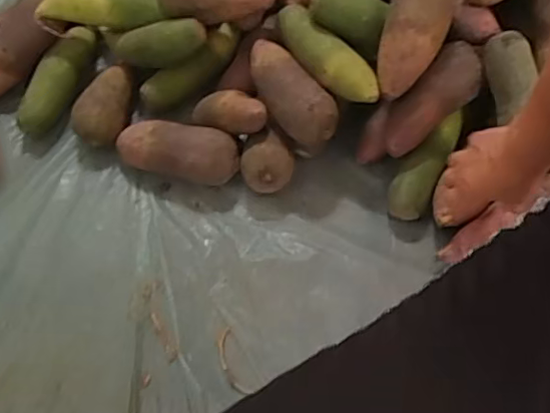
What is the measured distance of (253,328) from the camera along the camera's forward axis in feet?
2.107

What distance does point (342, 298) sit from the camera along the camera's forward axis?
66.3 cm

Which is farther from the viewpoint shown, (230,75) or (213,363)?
(230,75)

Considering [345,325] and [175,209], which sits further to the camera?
[175,209]

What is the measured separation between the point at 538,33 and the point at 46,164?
63.9 centimetres

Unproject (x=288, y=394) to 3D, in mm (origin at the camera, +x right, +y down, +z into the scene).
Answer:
(7, 96, 283)

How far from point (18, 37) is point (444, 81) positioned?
564 mm

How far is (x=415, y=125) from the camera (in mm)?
670

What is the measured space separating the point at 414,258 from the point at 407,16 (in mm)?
285

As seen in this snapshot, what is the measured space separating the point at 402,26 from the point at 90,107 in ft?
1.300

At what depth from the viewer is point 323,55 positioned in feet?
2.240

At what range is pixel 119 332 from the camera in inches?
25.06

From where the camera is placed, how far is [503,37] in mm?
641

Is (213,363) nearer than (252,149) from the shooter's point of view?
Yes

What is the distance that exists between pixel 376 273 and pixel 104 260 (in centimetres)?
33.1

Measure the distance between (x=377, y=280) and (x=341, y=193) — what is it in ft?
0.421

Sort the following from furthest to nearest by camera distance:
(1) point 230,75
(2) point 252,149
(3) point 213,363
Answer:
(1) point 230,75 > (2) point 252,149 > (3) point 213,363

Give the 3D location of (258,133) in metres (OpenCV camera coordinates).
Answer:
(-0.021, -0.093, 0.711)

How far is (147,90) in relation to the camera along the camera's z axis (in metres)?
0.757

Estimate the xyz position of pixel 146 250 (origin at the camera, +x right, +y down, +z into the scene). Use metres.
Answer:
(-0.159, 0.054, 0.688)

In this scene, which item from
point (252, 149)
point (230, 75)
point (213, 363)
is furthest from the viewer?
point (230, 75)

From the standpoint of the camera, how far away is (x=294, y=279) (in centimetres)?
67.3

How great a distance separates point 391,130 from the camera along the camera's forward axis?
0.675 m
